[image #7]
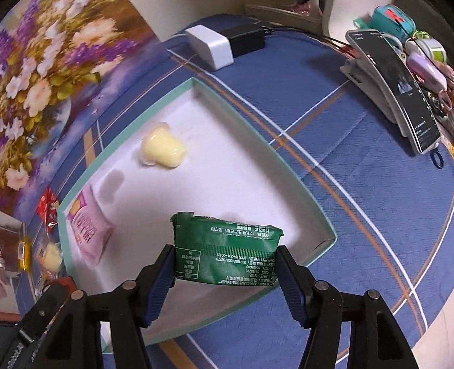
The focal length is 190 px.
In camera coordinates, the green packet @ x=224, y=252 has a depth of 10.8 centimeters.
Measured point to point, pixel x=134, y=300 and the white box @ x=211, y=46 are 26.9 centimeters apart.
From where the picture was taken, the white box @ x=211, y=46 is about 20.0 centimeters away.
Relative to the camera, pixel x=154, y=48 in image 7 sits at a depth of 26.8 centimeters.
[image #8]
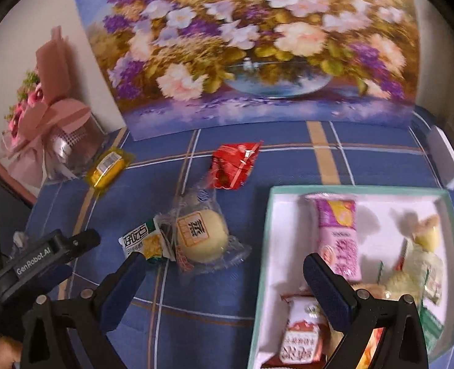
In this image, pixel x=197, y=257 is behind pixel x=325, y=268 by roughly 8.8 centimeters.
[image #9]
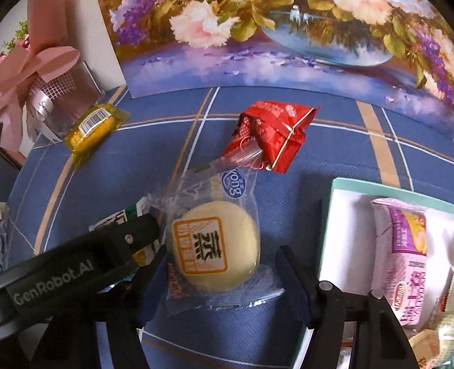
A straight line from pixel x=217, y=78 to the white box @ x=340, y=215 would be 22.2 centimeters long.
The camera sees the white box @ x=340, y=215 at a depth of 12.6 centimeters.
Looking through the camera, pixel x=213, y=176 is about 10.3 centimeters away.
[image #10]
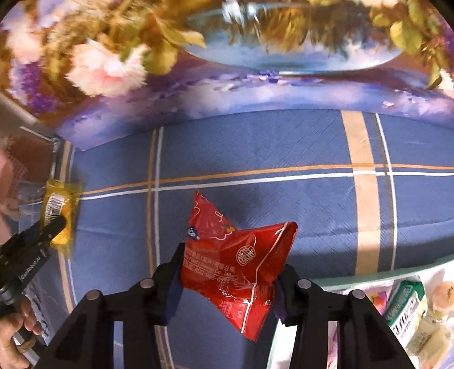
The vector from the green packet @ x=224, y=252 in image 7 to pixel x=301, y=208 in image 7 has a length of 7.9 centimeters.
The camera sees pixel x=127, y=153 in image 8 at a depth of 32.5 centimeters.
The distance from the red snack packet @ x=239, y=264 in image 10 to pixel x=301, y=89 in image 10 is 14.5 centimeters.
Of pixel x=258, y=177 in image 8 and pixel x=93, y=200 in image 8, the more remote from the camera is pixel x=93, y=200 in image 8.
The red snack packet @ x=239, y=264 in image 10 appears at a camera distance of 8.1 centimeters.
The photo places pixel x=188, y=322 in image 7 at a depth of 14.2 centimeters.
